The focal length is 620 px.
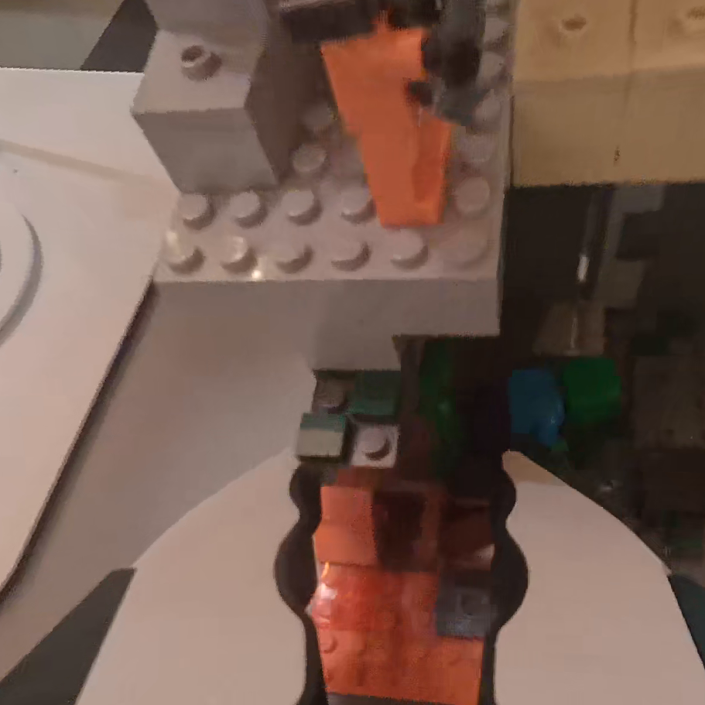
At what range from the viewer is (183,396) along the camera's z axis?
0.674 ft

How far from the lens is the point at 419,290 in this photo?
8.8cm

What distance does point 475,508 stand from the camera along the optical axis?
5.75 inches

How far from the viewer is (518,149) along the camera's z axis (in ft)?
0.357

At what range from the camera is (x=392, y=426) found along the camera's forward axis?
0.357ft

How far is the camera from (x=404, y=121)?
0.080 metres

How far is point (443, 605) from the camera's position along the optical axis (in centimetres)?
14.2
